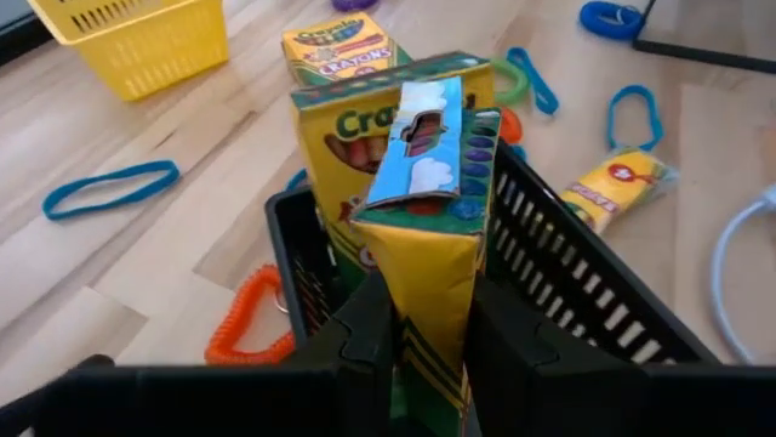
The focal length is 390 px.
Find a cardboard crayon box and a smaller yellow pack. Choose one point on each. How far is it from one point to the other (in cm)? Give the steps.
Cardboard crayon box: at (424, 208), depth ~ 7.7 cm
Smaller yellow pack: at (632, 177), depth ~ 20.9 cm
Difference in the image plane ~ 12.4 cm
Depth difference = 20.9 - 7.7 = 13.2 cm
Distance = sqrt(difference in the image plane**2 + depth difference**2) = sqrt(12.4**2 + 13.2**2) = 18.1 cm
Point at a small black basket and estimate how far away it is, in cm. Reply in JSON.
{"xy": [553, 262], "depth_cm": 16.2}
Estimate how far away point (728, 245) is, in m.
0.206
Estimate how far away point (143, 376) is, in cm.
3.5
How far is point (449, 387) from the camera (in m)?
0.091
